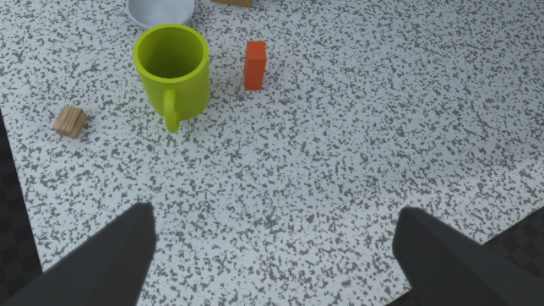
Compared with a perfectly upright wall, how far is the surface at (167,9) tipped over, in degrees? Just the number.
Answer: 90
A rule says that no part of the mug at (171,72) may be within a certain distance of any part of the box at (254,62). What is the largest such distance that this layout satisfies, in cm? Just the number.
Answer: 4.0
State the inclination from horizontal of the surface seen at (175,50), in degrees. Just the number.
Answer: 89
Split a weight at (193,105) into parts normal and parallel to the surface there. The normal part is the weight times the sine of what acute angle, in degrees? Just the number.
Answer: 2
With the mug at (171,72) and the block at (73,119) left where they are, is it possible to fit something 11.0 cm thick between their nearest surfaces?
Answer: No
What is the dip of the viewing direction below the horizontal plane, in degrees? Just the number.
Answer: 64
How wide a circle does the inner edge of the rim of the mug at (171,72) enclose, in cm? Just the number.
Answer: 6.2
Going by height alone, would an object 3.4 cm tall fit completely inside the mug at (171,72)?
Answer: Yes
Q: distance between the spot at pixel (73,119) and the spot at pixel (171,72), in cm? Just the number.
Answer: 11.8
